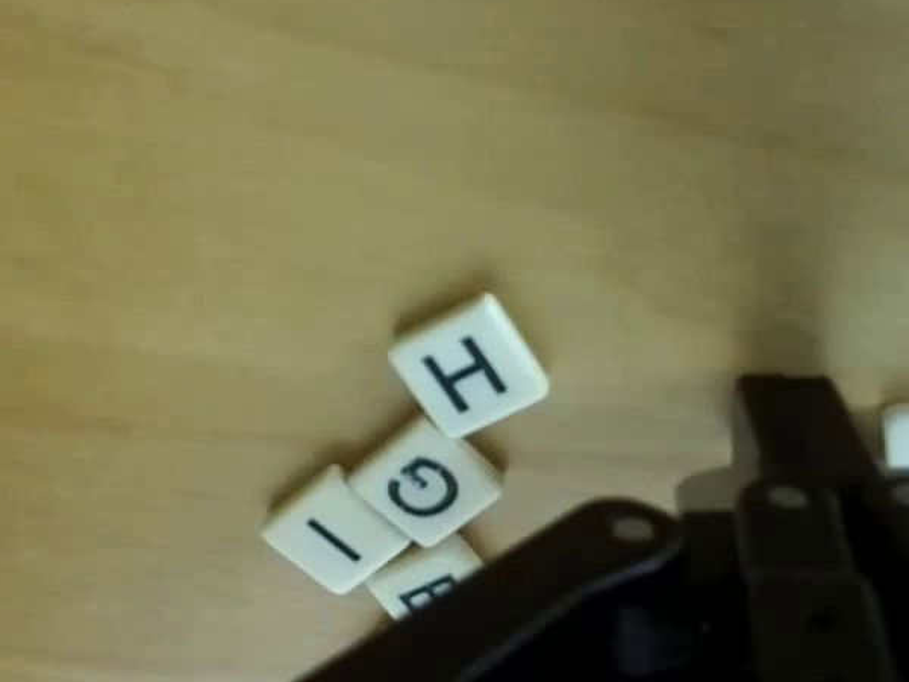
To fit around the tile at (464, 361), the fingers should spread 1.9 cm.
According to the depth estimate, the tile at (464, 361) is 16.7 cm from the camera.
